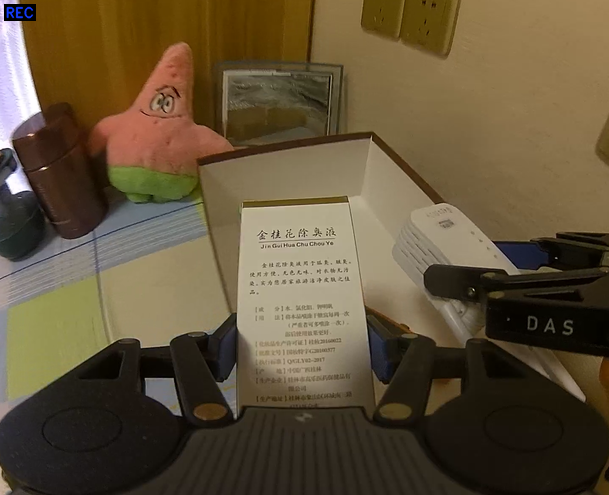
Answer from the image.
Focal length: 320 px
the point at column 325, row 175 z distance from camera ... 45 centimetres
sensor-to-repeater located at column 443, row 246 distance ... 18 centimetres
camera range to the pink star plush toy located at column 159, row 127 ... 39 centimetres
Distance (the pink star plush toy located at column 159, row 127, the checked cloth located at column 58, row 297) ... 28 centimetres
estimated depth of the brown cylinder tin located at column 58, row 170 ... 34 centimetres
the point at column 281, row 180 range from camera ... 43 centimetres
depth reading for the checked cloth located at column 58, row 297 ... 34 centimetres
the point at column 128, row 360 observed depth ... 8 centimetres
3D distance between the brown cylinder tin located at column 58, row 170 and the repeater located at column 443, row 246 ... 47 centimetres
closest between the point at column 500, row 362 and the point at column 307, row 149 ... the point at column 500, row 362
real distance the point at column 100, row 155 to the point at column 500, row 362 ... 53 centimetres
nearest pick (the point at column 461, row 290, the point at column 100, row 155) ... the point at column 461, row 290
